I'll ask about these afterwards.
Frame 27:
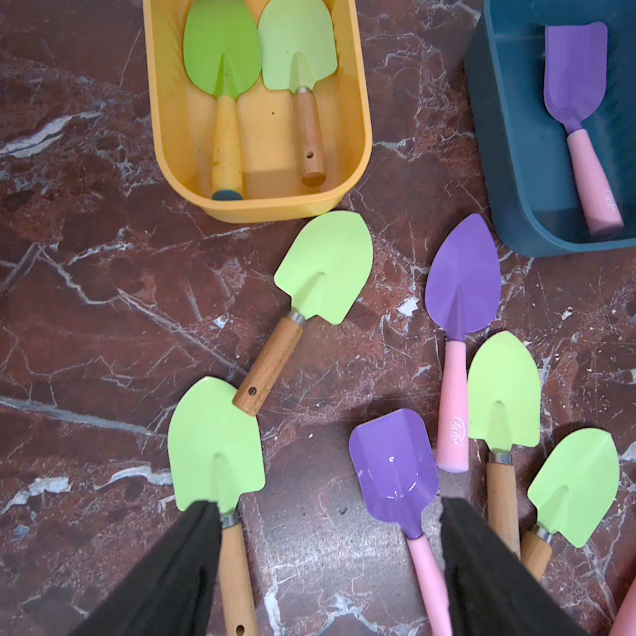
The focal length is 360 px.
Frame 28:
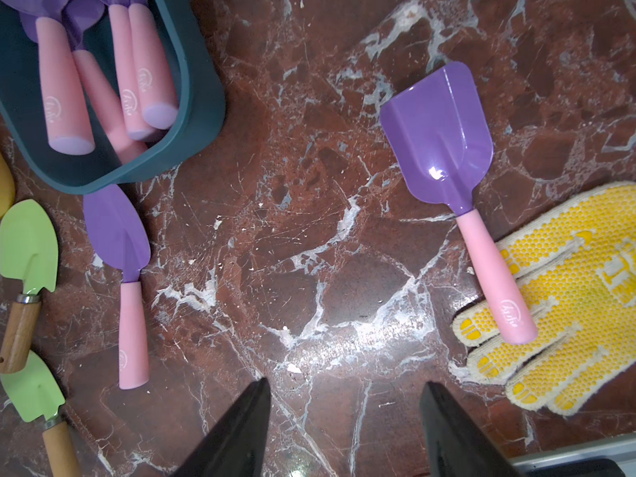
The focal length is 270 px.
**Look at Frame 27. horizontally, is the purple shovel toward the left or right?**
Right

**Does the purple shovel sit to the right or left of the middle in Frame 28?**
Right

